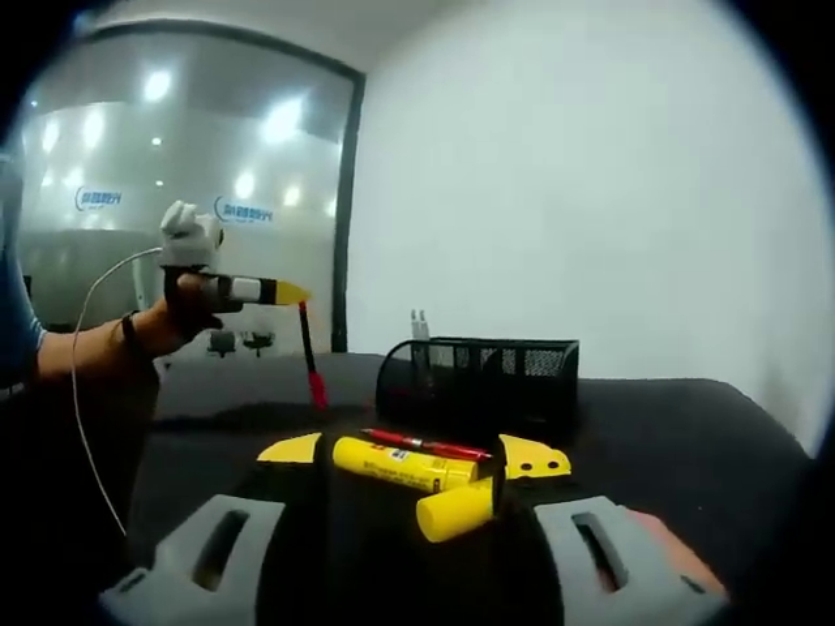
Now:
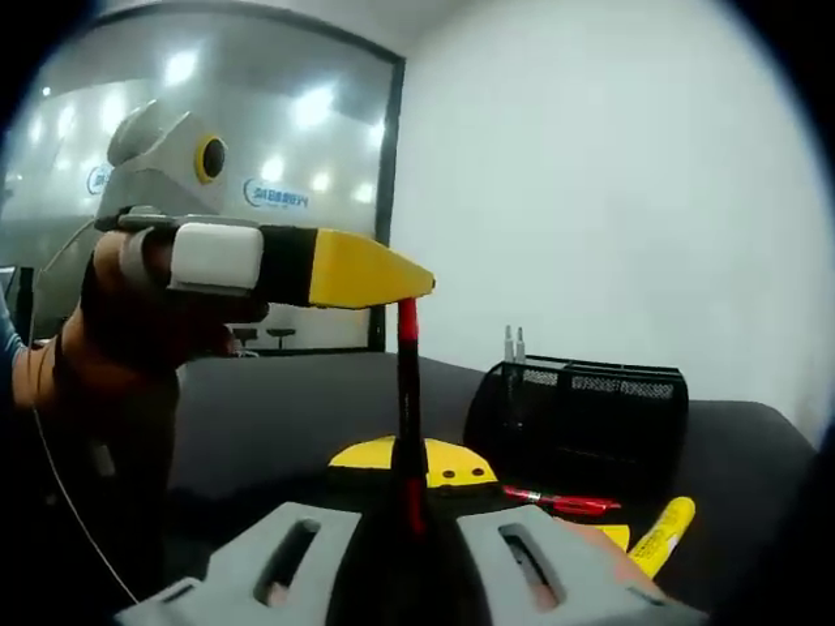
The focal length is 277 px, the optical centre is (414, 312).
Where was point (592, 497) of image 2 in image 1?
[469, 446]
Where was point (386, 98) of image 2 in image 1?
[347, 114]
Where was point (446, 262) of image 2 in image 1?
[397, 266]
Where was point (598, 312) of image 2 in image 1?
[530, 301]
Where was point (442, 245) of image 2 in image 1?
[394, 251]
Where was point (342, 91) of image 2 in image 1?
[306, 110]
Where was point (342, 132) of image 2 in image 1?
[307, 149]
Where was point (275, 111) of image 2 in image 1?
[245, 133]
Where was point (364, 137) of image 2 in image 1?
[327, 154]
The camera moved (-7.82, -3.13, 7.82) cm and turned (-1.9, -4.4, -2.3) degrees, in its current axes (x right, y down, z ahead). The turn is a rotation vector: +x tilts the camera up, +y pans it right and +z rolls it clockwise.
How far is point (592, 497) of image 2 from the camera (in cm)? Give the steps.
In image 1: (469, 446)
Lens distortion: too large to triangulate
Depth by eye ≈ 15.4 cm
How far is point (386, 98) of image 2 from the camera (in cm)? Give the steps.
In image 1: (347, 114)
Lens distortion: too large to triangulate
Depth by eye ≈ 103.7 cm
